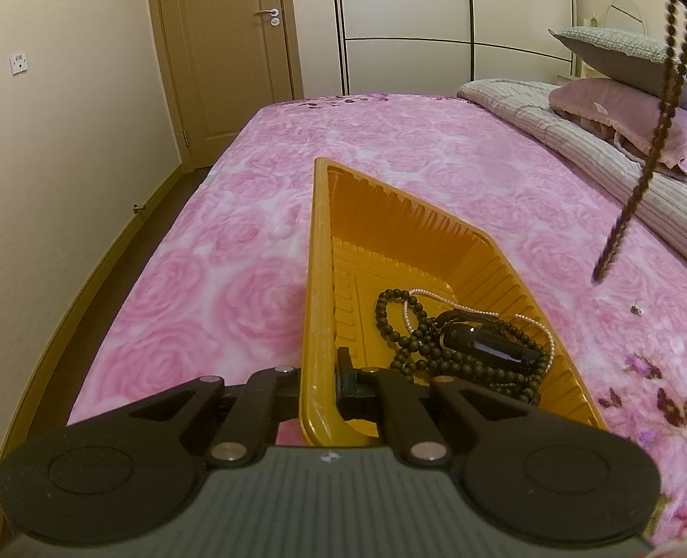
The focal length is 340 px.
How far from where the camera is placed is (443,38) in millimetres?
1696

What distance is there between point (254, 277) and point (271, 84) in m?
1.917

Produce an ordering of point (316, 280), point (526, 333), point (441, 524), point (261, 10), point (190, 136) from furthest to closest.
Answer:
1. point (190, 136)
2. point (261, 10)
3. point (526, 333)
4. point (316, 280)
5. point (441, 524)

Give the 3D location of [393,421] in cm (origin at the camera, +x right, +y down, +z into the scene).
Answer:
(1.2, 3.3, 7.4)

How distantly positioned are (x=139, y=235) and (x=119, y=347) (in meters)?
1.531

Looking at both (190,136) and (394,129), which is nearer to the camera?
(394,129)

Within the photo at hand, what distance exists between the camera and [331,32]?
1633 mm

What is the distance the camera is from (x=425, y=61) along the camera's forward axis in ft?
5.925

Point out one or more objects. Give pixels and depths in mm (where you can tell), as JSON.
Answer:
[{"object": "dark bead necklace", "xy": [392, 320]}, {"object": "folded striped quilt", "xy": [566, 137], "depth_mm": 620}, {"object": "yellow plastic tray", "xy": [325, 255], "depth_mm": 170}, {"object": "pink flowered bedspread", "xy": [202, 264], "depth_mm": 368}, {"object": "thin pearl chain", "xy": [434, 296]}, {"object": "door", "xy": [232, 59], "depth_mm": 1674}]

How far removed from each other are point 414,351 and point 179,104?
2.267 m

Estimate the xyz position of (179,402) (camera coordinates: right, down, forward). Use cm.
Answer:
(-4.2, 3.3, 7.7)

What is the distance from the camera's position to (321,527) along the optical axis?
42 millimetres

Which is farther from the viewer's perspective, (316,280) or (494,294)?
(494,294)

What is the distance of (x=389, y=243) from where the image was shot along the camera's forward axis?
0.324m

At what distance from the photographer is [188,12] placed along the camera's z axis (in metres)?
1.418

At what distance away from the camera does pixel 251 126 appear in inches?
33.90

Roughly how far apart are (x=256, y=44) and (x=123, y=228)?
4.288 ft

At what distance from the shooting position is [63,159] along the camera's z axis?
940 mm
